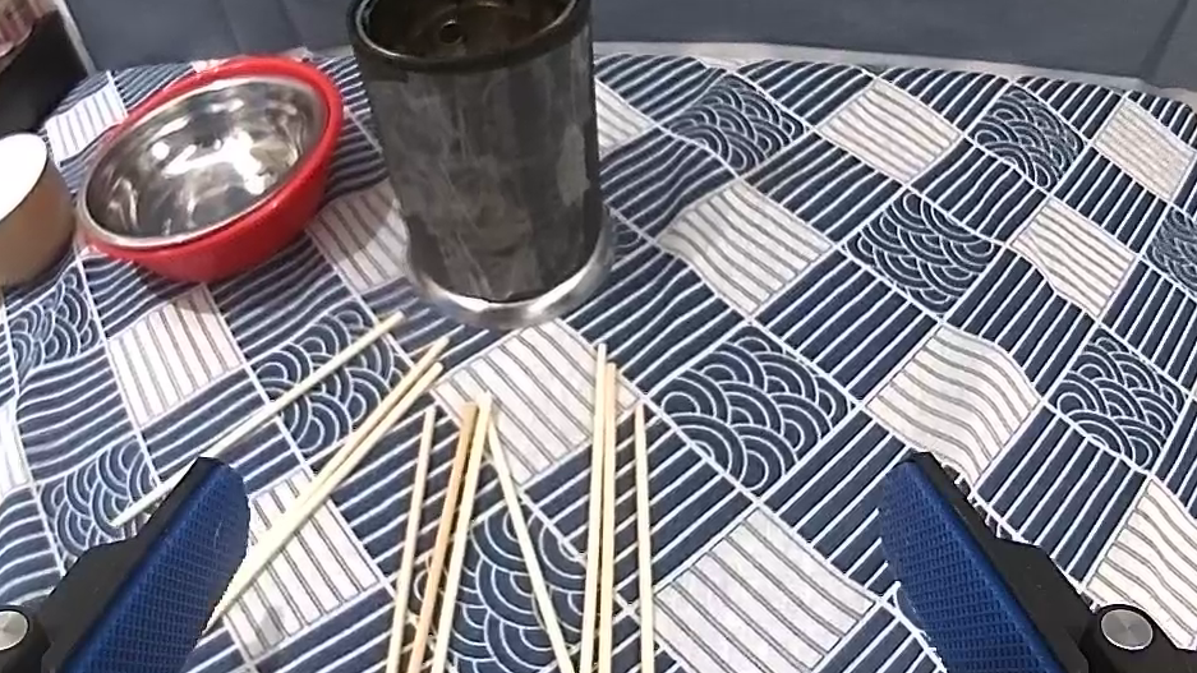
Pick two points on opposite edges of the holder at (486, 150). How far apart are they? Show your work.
Actual size ≈ 9.8 cm
Edge pixels: (379, 146), (597, 128)
Apparent size = √((597 − 379)² + (146 − 128)²) = 219 px
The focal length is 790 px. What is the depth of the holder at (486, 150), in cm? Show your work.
Distance from the camera = focal length × actual size ÷ apparent size = 790 × 9.8 ÷ 219 = 35.4 cm
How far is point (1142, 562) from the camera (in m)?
0.274
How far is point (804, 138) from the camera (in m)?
0.490
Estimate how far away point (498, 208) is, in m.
0.354
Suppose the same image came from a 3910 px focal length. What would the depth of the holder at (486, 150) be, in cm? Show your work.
Distance from the camera = focal length × actual size ÷ apparent size = 3910 × 9.8 ÷ 219 = 175.0 cm
